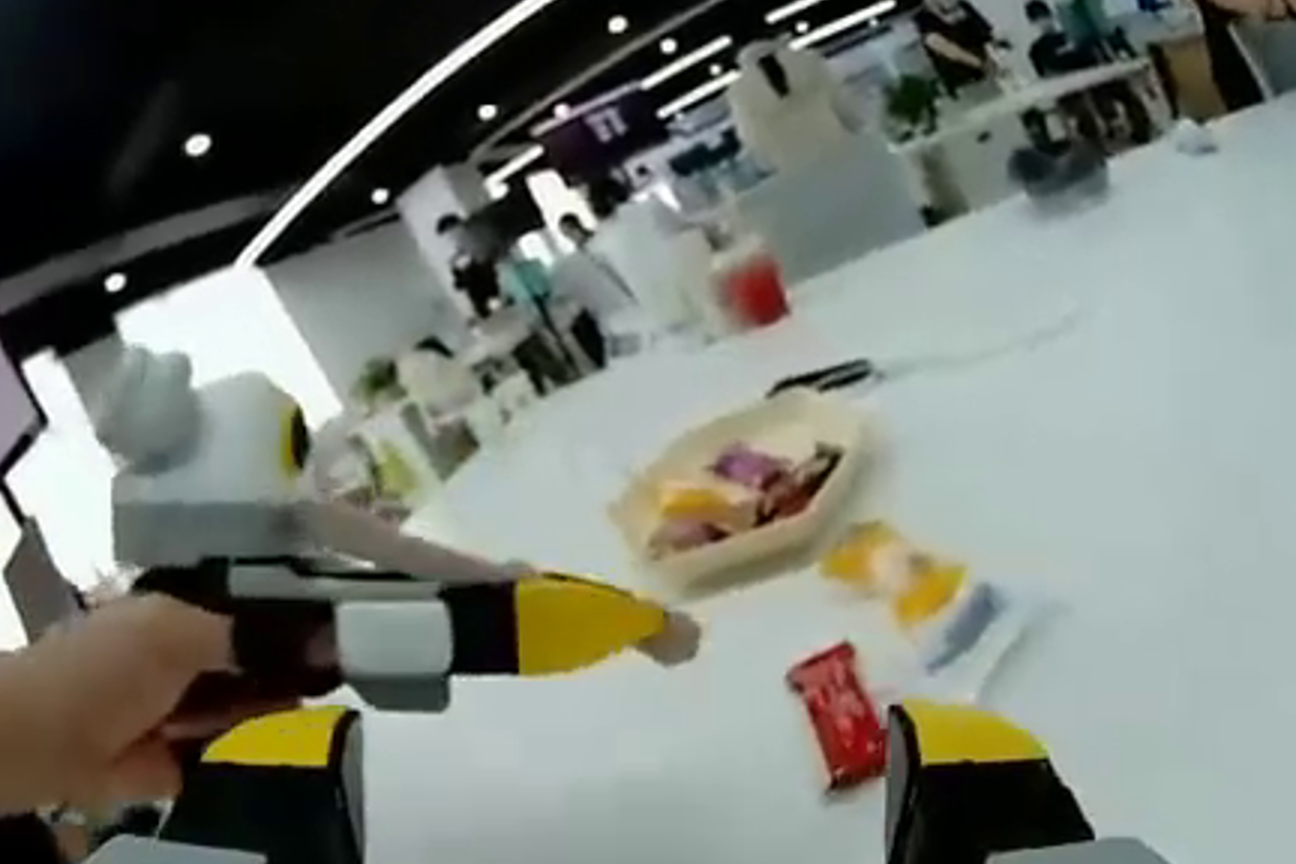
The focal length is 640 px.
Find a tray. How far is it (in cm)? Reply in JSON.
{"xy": [790, 421], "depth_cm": 52.7}
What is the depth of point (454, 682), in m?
0.444
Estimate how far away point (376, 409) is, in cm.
426.0
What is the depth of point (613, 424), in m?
0.872
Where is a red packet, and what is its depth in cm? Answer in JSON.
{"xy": [850, 736], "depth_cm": 22.2}
